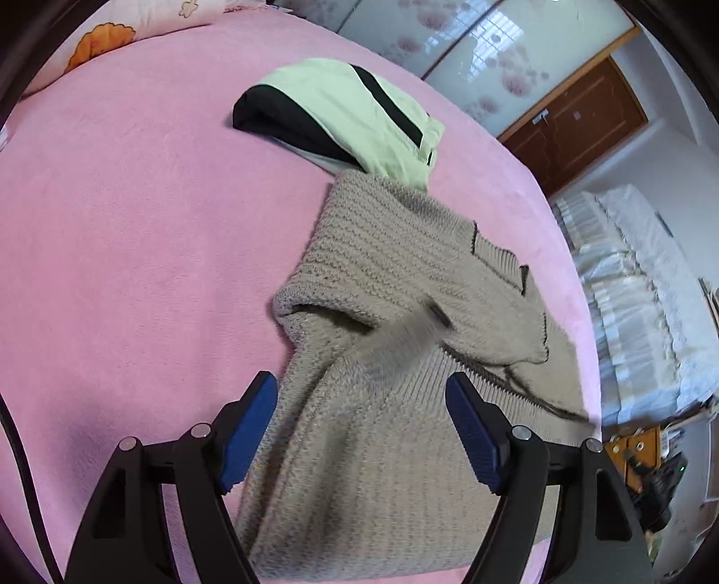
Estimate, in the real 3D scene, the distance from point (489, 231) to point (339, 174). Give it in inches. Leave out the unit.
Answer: 11.6
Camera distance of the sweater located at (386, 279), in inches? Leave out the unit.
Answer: 9.1
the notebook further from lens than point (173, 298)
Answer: Not in this picture.
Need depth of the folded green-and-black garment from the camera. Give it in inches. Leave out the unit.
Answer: 11.1
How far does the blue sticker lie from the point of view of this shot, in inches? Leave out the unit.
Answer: Blue sticker not found.
